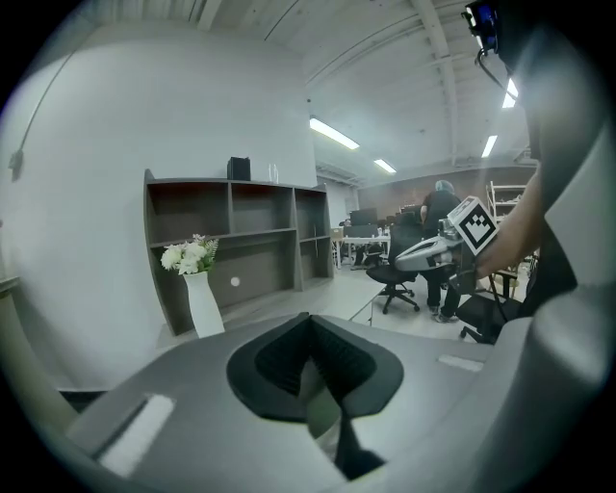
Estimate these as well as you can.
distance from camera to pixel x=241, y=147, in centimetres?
~64.7 cm

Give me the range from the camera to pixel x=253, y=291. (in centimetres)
~72.5 cm

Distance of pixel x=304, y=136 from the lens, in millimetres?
~923 mm

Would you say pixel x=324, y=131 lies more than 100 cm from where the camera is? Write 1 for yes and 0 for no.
1

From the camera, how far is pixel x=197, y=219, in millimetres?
~526 mm

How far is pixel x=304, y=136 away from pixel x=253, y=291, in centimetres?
~110.0 cm

